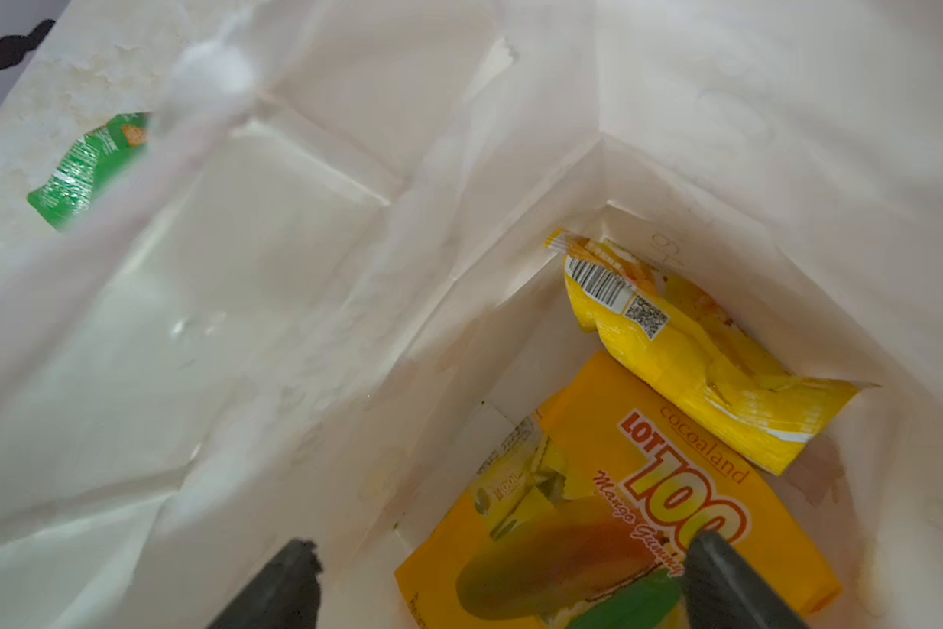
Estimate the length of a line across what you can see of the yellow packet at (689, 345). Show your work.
Real size ≈ 4.3 cm
Opposite edges: (661, 395), (715, 301)
Size in the image = √((715 − 661)² + (395 − 301)²) = 108 px
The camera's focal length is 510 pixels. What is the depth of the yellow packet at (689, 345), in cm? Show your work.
Distance from the camera = focal length × real size ÷ size in the image = 510 × 4.3 ÷ 108 = 20.3 cm
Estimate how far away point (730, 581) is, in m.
0.077
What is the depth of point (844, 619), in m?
0.186
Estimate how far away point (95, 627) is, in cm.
10.7
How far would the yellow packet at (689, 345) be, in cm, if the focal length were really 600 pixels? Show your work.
Distance from the camera = focal length × real size ÷ size in the image = 600 × 4.3 ÷ 108 = 23.9 cm
